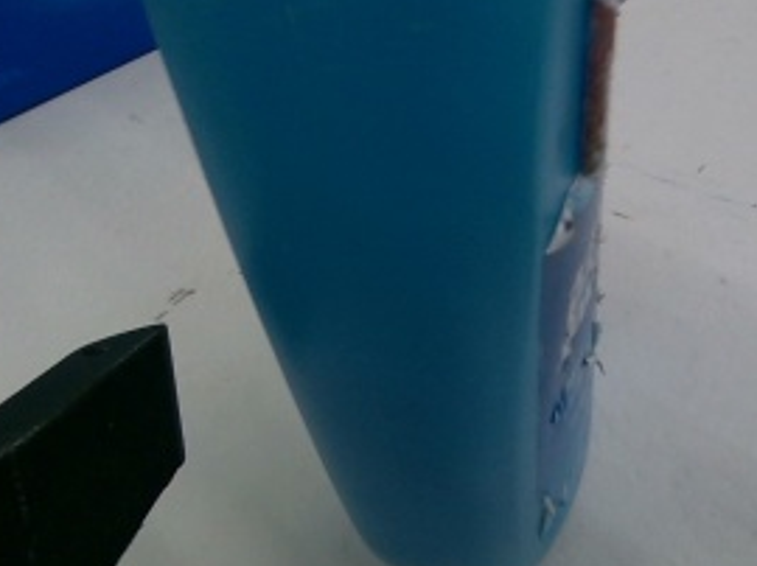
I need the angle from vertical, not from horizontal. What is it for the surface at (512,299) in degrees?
3
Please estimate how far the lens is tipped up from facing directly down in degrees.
47
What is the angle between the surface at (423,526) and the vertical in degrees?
4
